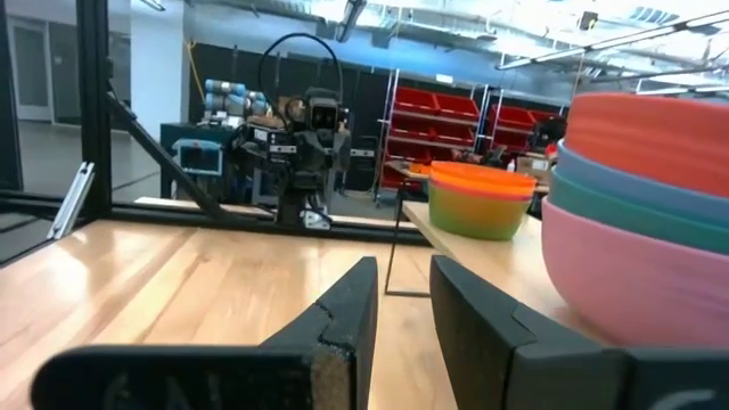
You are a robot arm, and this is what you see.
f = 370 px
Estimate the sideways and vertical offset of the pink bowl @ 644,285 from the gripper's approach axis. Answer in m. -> right by 0.127 meters, down by 0.042 meters
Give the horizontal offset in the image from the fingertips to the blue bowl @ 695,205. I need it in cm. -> right by 13.1 centimeters
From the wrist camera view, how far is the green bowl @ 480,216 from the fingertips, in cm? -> 29.8 centimeters
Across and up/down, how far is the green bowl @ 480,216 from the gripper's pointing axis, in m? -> right by 0.110 meters, down by 0.087 meters
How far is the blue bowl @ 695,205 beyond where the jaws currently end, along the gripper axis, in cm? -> 5.1 centimeters
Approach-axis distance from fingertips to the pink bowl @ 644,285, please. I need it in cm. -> 6.0 centimeters
